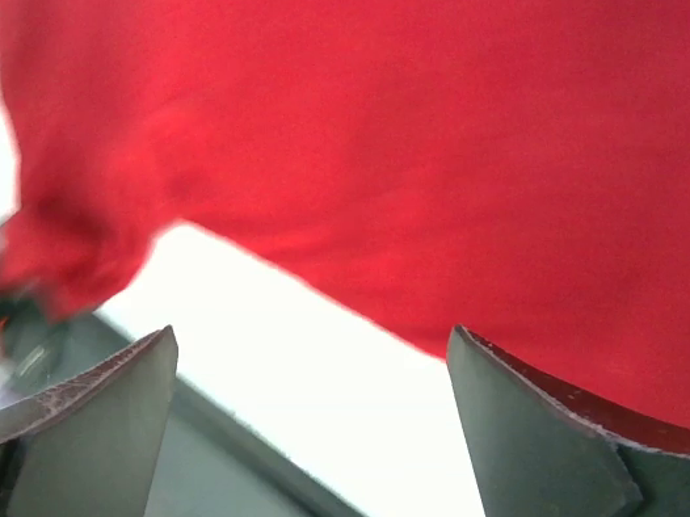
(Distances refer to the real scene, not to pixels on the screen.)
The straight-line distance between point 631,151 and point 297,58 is 162 millimetres.
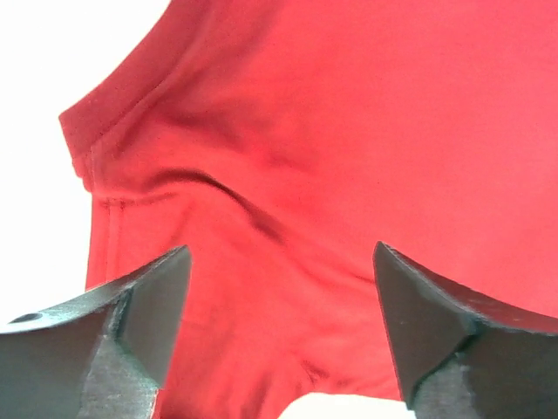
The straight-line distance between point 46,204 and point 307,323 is 224 millimetres.
